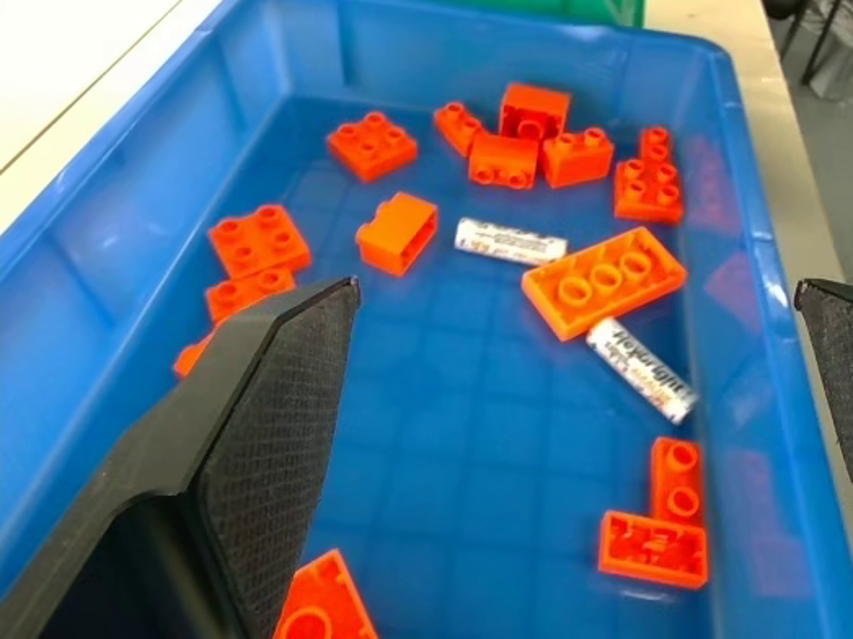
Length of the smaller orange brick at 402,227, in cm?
3.3 centimeters
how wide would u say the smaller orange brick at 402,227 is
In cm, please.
2.4 centimeters
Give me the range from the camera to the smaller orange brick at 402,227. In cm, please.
25.6 centimeters
